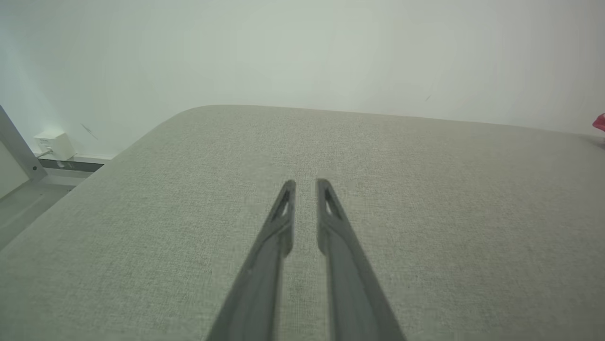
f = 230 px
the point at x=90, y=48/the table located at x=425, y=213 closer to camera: table located at x=425, y=213
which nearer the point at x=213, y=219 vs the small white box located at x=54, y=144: point at x=213, y=219
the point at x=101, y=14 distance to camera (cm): 55
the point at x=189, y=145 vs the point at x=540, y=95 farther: point at x=540, y=95
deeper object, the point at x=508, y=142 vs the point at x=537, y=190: point at x=508, y=142
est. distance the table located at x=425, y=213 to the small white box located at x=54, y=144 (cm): 106
